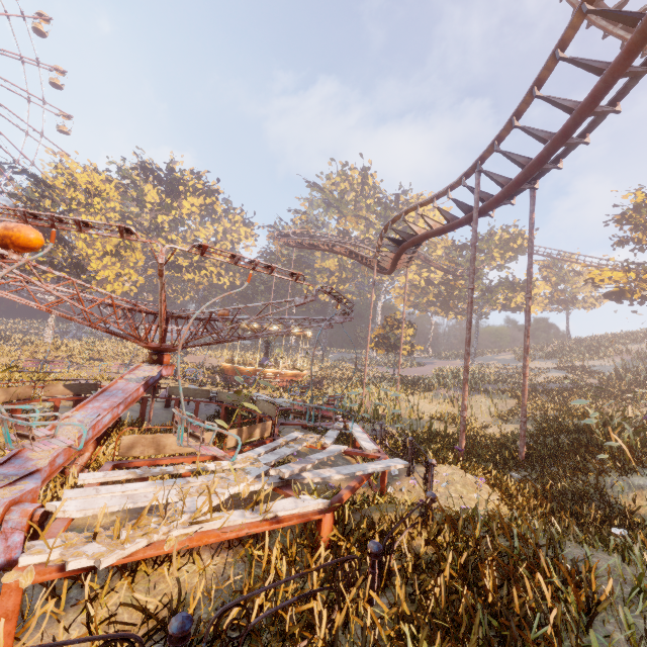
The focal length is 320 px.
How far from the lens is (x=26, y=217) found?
3945 mm

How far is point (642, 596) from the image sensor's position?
10.3 feet

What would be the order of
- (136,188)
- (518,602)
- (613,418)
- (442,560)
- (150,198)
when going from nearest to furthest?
(518,602) < (442,560) < (613,418) < (136,188) < (150,198)

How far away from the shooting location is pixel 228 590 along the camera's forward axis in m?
3.17

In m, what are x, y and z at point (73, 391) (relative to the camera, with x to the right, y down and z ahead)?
(-7.58, 2.07, 9.80)

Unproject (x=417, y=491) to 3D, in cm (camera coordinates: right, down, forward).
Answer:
(234, 421, 809)

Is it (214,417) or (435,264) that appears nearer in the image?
(214,417)

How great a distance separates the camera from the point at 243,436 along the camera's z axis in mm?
6648

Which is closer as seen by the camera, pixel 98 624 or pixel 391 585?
pixel 98 624

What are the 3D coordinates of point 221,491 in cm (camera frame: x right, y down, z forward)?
(-133, 221, 424)

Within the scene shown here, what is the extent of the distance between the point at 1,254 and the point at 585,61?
40.5ft

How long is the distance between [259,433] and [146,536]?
4.07m

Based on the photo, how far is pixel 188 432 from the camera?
420 cm

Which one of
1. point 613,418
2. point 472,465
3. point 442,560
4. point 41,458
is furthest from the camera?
point 613,418

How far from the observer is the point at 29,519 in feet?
11.9

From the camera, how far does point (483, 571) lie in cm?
332

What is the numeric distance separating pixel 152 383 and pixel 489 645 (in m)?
7.56

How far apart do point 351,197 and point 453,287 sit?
101ft

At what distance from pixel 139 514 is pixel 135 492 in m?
1.00

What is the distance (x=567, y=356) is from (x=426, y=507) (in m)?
47.5

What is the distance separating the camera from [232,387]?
23219mm

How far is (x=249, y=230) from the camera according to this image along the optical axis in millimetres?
77000

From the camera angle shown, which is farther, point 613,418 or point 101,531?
point 613,418
